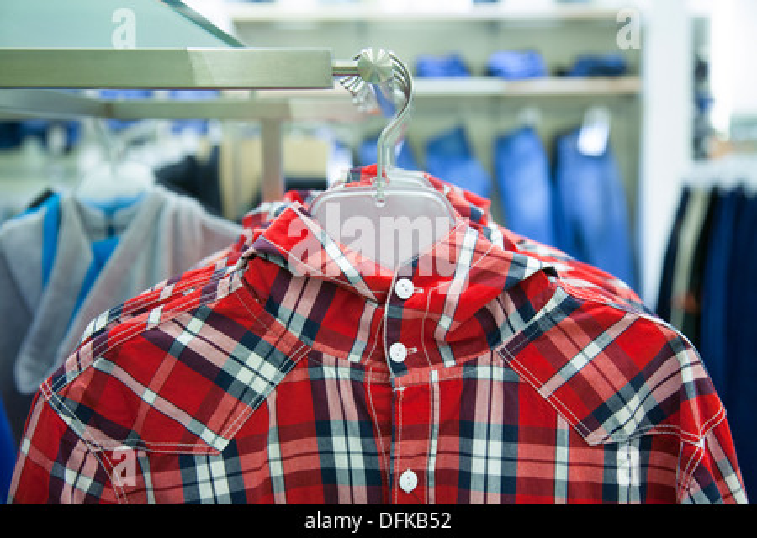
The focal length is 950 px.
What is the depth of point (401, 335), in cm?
61.0
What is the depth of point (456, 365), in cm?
62.1
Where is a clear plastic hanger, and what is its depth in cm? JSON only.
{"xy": [392, 189], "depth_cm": 64.0}
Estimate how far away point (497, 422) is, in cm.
62.2
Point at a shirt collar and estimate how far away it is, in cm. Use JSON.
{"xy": [375, 288], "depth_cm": 61.6}
